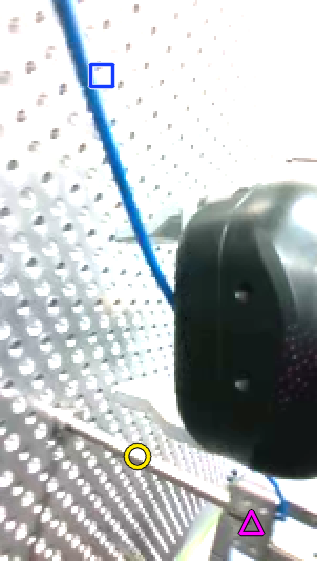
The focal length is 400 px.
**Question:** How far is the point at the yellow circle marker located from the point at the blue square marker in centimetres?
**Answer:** 19.5

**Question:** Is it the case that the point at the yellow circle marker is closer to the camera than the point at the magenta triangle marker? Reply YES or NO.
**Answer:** NO.

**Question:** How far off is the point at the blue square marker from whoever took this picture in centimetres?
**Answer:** 20.1

